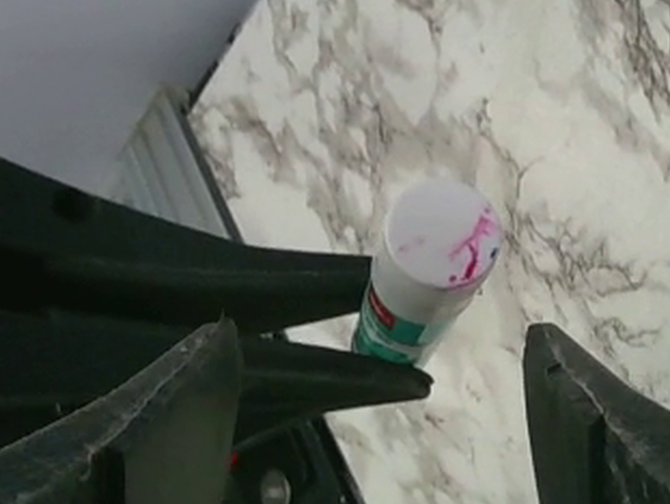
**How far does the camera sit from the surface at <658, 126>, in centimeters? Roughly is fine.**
40 centimeters.

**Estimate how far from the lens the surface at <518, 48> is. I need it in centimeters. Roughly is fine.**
47 centimeters.

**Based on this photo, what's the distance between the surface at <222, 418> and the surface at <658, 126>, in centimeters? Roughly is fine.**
33 centimeters.

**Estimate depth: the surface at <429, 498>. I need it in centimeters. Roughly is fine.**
48 centimeters.

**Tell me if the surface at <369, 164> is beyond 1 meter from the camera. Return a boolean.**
False

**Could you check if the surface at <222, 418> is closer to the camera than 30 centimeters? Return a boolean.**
True

